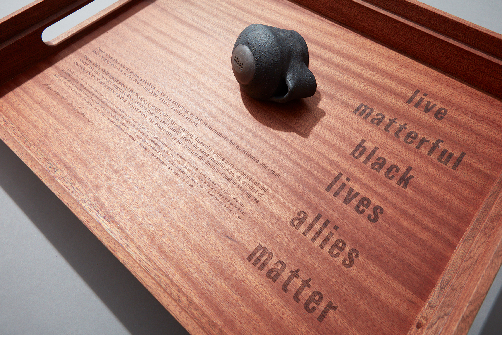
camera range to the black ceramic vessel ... 35.5 cm.
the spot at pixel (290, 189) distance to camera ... 35.3 cm.
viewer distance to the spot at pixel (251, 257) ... 32.4 cm.
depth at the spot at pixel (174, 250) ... 32.8 cm.
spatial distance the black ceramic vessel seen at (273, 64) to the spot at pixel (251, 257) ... 17.6 cm.
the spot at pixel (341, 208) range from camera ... 34.3 cm.
